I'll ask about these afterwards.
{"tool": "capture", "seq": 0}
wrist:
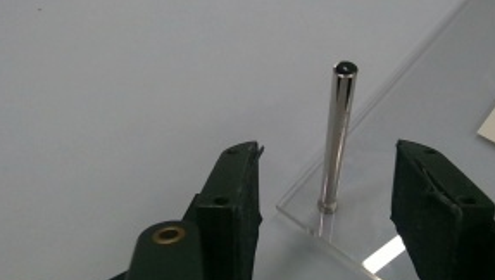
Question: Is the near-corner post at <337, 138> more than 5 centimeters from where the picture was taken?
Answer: yep

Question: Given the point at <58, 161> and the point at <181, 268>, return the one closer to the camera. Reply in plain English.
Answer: Pretty sure it's the point at <181, 268>.

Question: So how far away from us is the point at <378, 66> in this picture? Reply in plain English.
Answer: 18.9 centimeters from the camera.

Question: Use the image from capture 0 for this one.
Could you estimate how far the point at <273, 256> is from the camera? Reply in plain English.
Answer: 13.3 centimeters, roughly.

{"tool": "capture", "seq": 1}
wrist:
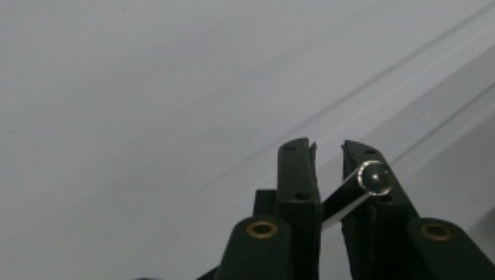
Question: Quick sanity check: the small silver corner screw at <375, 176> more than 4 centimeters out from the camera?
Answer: yep

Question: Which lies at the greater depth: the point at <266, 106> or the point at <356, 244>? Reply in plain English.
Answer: The point at <266, 106>, by depth.

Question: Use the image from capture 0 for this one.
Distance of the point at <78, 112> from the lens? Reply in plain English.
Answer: I'd say 19.1 centimeters.

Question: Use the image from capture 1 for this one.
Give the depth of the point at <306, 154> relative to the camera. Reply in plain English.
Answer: 9.9 centimeters from the camera.

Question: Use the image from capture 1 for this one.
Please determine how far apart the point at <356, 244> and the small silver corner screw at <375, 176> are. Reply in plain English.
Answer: Just about 1.6 centimeters.

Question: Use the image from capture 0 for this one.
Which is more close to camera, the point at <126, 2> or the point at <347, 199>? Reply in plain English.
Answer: The point at <347, 199> is closer to the camera.

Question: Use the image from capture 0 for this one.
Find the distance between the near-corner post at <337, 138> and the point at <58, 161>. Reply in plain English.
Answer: The distance is about 12.7 centimeters.

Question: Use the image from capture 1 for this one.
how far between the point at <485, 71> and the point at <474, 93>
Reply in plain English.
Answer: About 1.8 centimeters apart.

